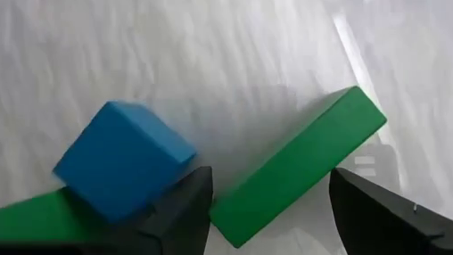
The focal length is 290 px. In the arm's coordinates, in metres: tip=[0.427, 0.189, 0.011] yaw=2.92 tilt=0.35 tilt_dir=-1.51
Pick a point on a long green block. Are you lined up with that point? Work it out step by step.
Long green block: at (300, 162)
Where the gripper would land: (274, 180)
Offset right in the picture ~ 0.008 m
Offset up in the picture ~ 0.009 m
Picture right, in the arm's axes = (cos(yaw), sin(yaw)) = (cos(2.92), sin(2.92)) = (-0.976, 0.220)
Picture up, in the arm's axes = (-sin(yaw), cos(yaw)) = (-0.220, -0.976)
Move = offset right * picture right + offset up * picture up = 0.008 * (-0.976, 0.220) + 0.009 * (-0.220, -0.976) = (-0.010, -0.007) m
New position = tip + move = (0.427, 0.189) + (-0.010, -0.007) = (0.417, 0.182) m
Length of the move = sqrt((-0.010)**2 + (-0.007)**2) = 0.012 m
Lined up (within 0.02 m)? 0.012 < 0.02, so yes
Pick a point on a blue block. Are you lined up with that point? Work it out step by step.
Blue block: at (121, 156)
Where the gripper would land: (274, 180)
Offset right in the picture ~ -0.047 m
Offset up in the picture ~ 0.011 m
Picture right, in the arm's axes = (cos(yaw), sin(yaw)) = (cos(2.92), sin(2.92)) = (-0.976, 0.220)
Picture up, in the arm's axes = (-sin(yaw), cos(yaw)) = (-0.220, -0.976)
Move = offset right * picture right + offset up * picture up = -0.047 * (-0.976, 0.220) + 0.011 * (-0.220, -0.976) = (0.043, -0.021) m
New position = tip + move = (0.427, 0.189) + (0.043, -0.021) = (0.470, 0.168) m
Length of the move = sqrt(0.043**2 + (-0.021)**2) = 0.048 m
Lined up (within 0.02 m)? 0.048 >= 0.02, so no
